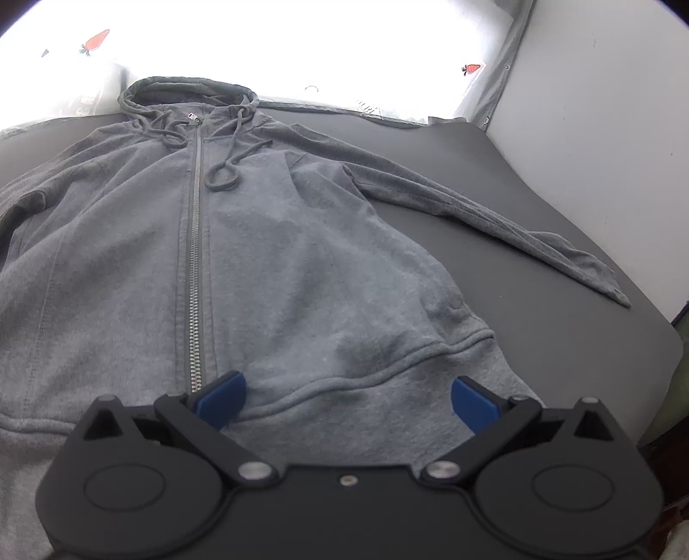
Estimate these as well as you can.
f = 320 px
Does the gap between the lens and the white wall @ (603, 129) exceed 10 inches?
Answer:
yes
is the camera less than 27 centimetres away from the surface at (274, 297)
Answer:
yes
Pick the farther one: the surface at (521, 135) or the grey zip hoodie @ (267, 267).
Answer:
the surface at (521, 135)
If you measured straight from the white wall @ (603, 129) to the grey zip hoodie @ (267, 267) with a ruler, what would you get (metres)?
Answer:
Somewhere around 0.736 metres.
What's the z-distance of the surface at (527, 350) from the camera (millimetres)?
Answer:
It's about 242 millimetres away.
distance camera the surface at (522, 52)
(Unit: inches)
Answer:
22.5 inches or so.
